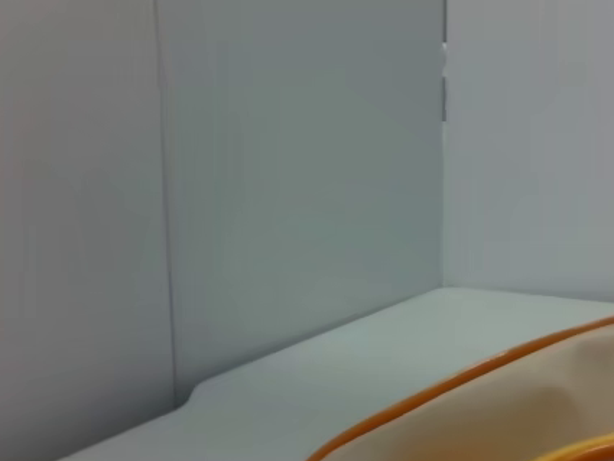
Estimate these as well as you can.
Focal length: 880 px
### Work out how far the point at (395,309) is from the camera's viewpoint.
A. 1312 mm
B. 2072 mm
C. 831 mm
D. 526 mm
C

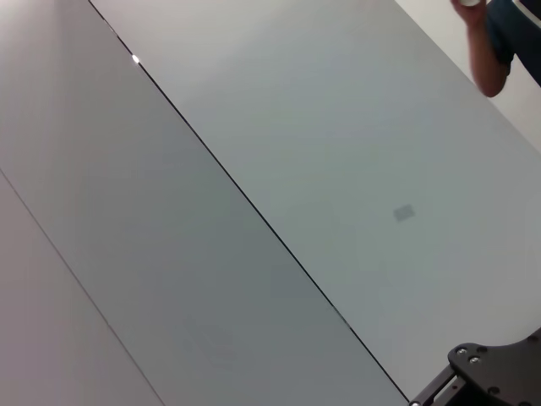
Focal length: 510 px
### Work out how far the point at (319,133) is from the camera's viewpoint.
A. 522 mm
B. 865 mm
B

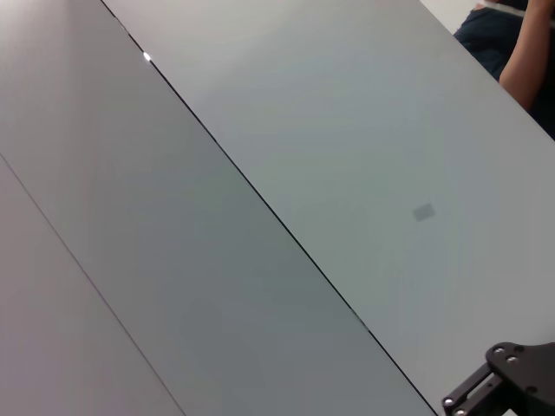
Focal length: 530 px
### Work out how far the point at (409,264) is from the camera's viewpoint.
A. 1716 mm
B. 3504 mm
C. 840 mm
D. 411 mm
C

